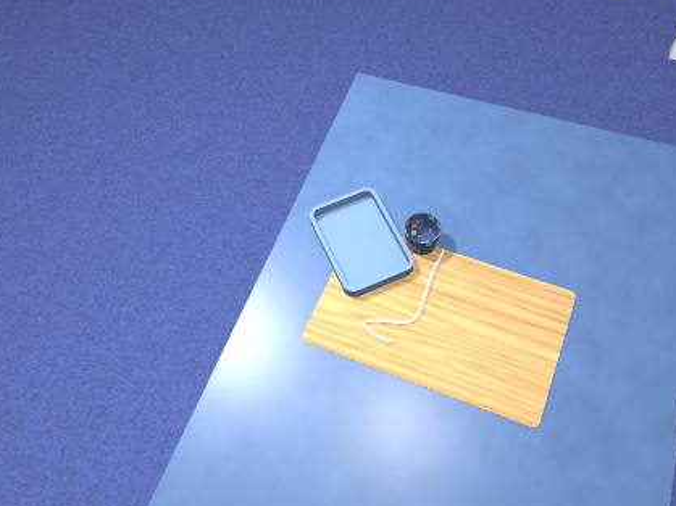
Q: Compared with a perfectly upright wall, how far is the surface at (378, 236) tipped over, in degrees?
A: 90°
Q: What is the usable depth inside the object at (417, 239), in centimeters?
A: 4.0 cm
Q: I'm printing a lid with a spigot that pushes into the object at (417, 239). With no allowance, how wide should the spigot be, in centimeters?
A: 6.0 cm
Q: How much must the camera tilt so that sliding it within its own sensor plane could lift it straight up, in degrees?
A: 60°
